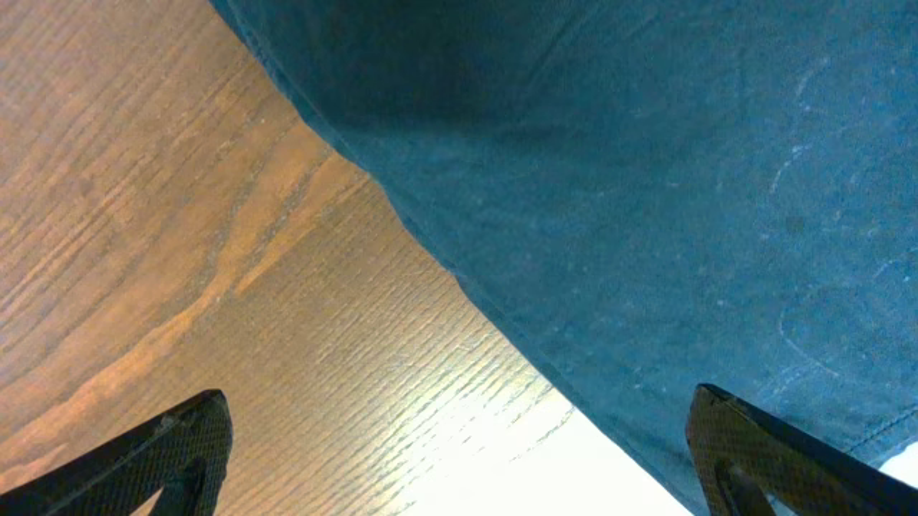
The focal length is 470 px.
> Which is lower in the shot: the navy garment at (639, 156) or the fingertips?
The fingertips.
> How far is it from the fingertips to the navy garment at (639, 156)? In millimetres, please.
Around 175 millimetres.
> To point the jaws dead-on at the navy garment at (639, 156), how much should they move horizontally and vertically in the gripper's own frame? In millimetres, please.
Right 87 millimetres and up 22 millimetres.
